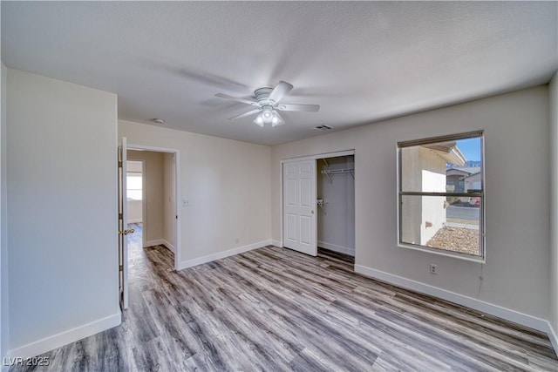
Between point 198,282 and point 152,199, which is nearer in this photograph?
point 198,282

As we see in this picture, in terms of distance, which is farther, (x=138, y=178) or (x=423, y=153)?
(x=138, y=178)

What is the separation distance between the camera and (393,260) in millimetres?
3139

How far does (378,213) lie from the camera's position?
3.29 metres

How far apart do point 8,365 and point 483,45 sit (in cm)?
441

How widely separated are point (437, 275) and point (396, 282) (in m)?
0.55

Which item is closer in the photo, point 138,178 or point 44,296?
point 44,296

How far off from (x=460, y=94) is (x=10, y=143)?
4308mm

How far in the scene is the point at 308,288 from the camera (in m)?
3.03

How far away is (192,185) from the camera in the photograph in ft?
12.9

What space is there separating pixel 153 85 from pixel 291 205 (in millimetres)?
3516

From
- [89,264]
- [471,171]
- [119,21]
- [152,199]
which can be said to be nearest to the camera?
[119,21]

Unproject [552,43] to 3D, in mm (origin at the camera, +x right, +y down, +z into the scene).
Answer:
(1926, -1001, 1476)

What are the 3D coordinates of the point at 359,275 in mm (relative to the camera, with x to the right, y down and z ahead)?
(1319, 1469, 3426)

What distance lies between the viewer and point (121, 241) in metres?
2.44

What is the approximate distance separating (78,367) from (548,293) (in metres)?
4.38

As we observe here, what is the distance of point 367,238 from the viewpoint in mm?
3443

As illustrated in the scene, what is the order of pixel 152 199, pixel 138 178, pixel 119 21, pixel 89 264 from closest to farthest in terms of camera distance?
pixel 119 21
pixel 89 264
pixel 152 199
pixel 138 178

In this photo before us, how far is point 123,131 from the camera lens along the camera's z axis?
10.5ft

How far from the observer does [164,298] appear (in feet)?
9.18

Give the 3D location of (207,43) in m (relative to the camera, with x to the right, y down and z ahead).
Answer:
(-0.50, -1.00, 1.46)

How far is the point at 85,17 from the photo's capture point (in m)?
1.24

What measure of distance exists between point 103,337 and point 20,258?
1.04 meters
